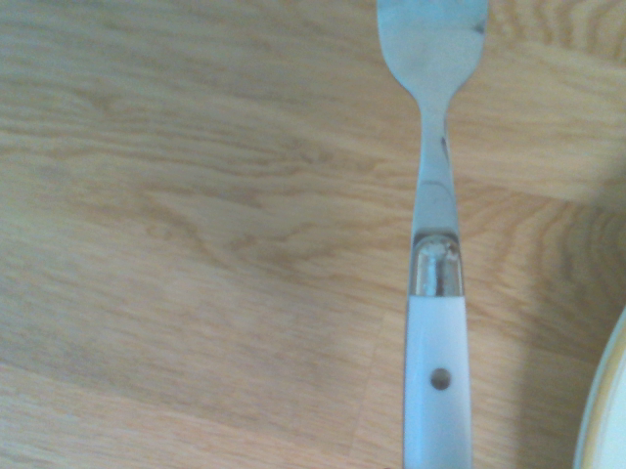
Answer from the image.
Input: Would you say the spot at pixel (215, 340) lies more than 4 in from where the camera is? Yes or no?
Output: yes
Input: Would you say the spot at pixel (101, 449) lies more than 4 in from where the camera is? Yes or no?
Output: yes
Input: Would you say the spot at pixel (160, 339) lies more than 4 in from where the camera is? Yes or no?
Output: yes
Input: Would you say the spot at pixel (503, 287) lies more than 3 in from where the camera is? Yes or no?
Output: yes
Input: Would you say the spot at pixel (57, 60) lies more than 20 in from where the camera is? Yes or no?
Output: no
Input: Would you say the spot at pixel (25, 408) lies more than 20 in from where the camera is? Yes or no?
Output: no
